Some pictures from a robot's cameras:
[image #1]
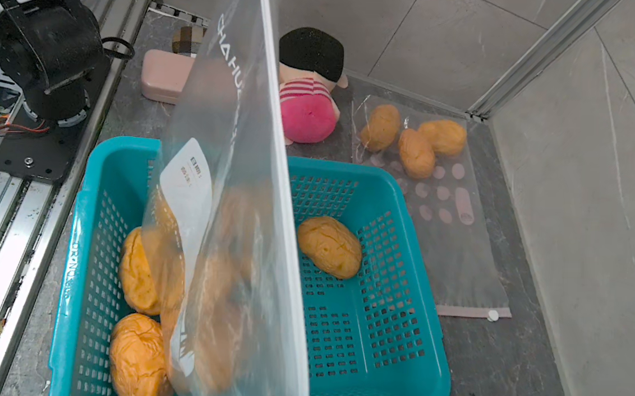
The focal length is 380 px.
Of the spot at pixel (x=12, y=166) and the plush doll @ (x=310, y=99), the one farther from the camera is the plush doll @ (x=310, y=99).
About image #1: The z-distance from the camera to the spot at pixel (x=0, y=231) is 39 cm.
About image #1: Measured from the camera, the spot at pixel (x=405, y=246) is 45 cm away.
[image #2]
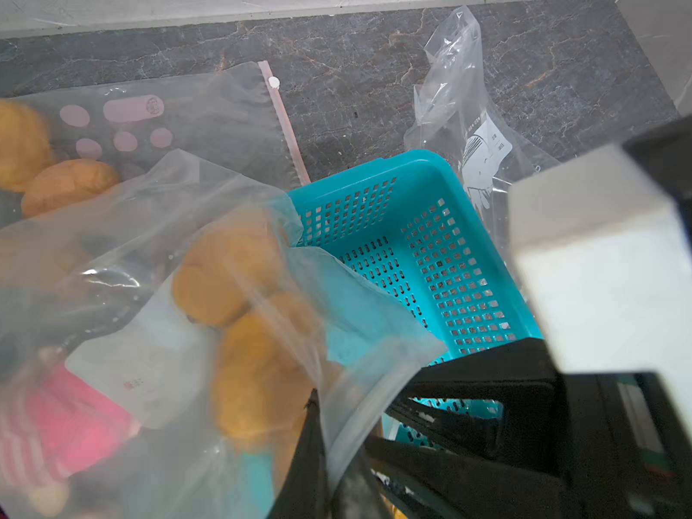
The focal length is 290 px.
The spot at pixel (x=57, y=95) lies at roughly 32 cm from the camera.
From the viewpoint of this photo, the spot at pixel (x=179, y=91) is 36 cm away.
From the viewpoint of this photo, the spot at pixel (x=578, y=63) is 53 cm away.
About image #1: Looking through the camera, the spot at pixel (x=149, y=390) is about 31 cm away.
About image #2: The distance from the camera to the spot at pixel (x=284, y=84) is 40 cm.
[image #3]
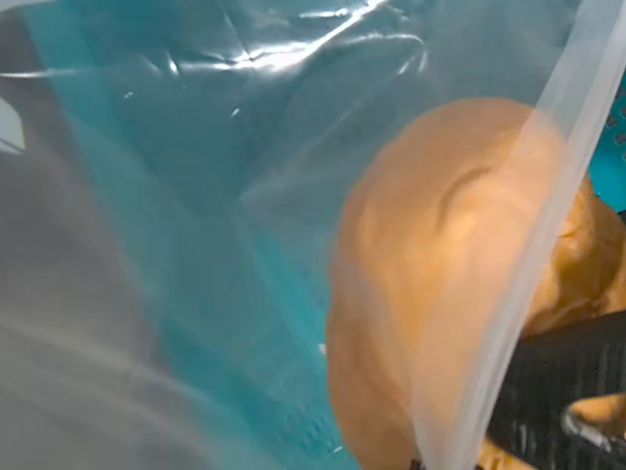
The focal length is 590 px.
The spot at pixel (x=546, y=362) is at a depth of 9 cm.
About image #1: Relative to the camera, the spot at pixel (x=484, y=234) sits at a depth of 65 cm.
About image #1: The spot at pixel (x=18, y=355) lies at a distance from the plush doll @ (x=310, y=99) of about 44 cm.
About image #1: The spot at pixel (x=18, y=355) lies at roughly 34 cm from the camera.
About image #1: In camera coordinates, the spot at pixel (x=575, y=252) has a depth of 63 cm.
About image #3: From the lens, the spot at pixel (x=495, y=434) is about 9 cm away.
